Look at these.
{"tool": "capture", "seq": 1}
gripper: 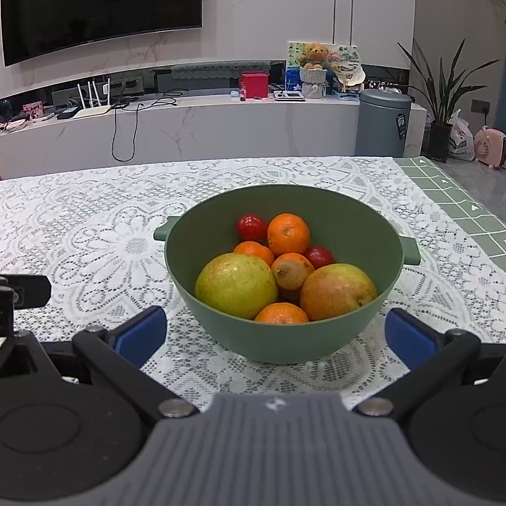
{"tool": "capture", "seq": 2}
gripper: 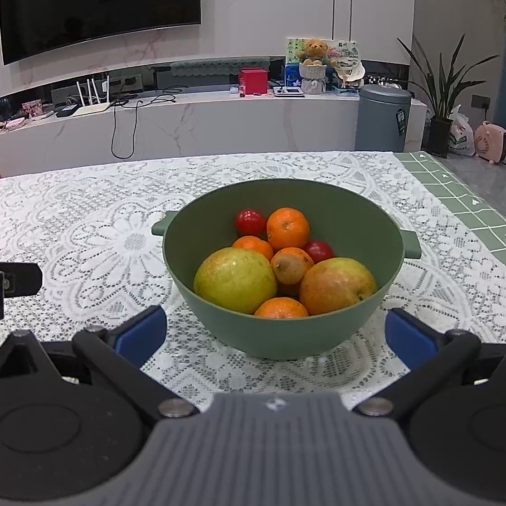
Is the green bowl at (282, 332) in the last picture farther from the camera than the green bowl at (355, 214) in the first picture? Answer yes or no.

no

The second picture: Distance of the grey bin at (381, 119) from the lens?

56 in

